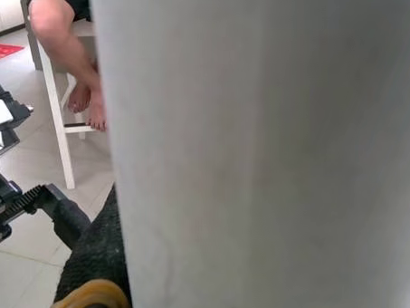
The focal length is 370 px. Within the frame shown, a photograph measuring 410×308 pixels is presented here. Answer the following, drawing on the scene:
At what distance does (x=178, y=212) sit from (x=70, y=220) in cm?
19.7

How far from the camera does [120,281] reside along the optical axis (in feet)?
0.229

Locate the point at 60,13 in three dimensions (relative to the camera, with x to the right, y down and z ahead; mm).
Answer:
(-382, -371, 917)

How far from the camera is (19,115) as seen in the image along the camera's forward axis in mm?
188

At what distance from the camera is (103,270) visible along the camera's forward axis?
0.227 ft

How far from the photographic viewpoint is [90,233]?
0.073 m

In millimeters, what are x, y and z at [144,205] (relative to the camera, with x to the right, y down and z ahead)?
(-10, 8, 60)

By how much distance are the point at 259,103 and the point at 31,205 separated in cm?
23.5

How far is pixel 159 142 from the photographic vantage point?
5.3 centimetres

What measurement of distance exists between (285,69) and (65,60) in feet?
3.413

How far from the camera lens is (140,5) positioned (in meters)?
0.047

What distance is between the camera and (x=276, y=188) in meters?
0.052

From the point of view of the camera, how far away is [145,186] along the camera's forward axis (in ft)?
0.191

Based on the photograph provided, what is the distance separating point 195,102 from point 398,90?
2.6cm
